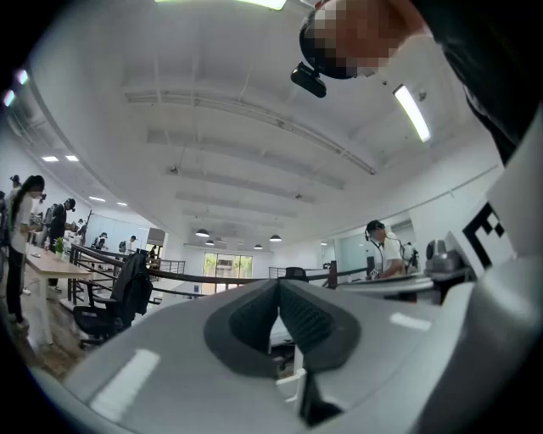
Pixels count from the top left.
camera range gap the point at [251, 129] over the point at [292, 269] ... 1.7 ft
range to the point at [230, 195] ... 14.4 ft
camera range to the point at [191, 186] ... 12.3 ft
measured depth of the point at [384, 181] ... 8.7 ft
point-to-point distance the point at [384, 181]–the point at [230, 195] ... 15.6 ft
depth of the point at [175, 177] ... 10.7 ft
the point at [257, 127] camera distance ... 7.0 ft
est. distance the point at [292, 269] to the point at [175, 177] ... 13.5 ft
